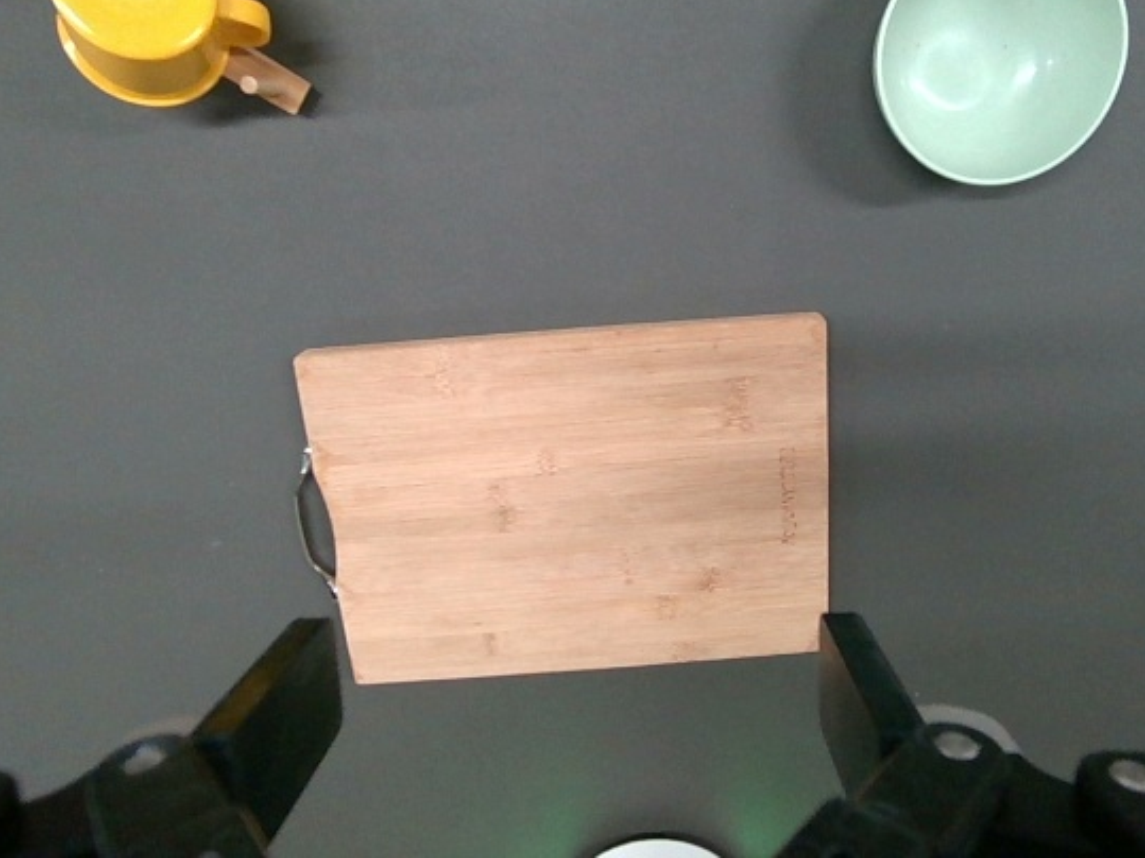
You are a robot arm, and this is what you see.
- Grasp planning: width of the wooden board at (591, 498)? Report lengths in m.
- 0.324 metres
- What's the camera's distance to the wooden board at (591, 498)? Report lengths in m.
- 0.536 metres
